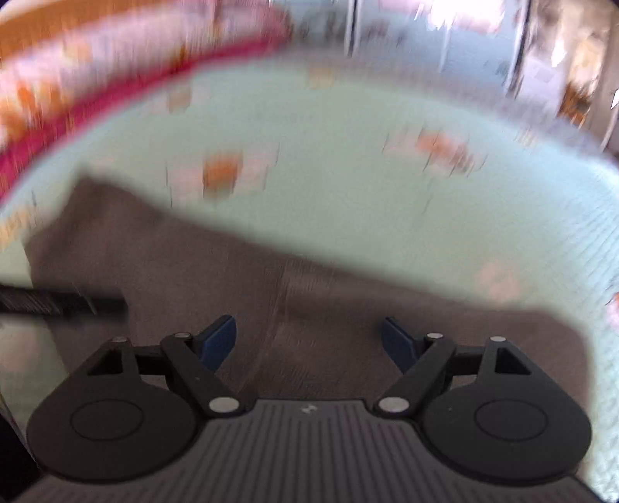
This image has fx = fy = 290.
What distance separates the surface at (291,294) from the camera, in cm? Just the number. Answer: 16.5
What distance separates the surface at (491,355) from the camera, in cm? Just the number. Answer: 7.4
What distance separates the surface at (144,209) from the camera, in cm? Just the number. Answer: 24.7
What distance separates the surface at (520,265) from the camera, in cm? Just the number. Answer: 25.0
What distance separates the surface at (351,201) from the camera, in cm? Just the number. Answer: 30.7
What distance separates the surface at (94,281) from the camera, in cm? Just the number. Answer: 19.7
Distance, the surface at (144,209) to the surface at (291,294), in cm? Just the number. Answer: 18.6
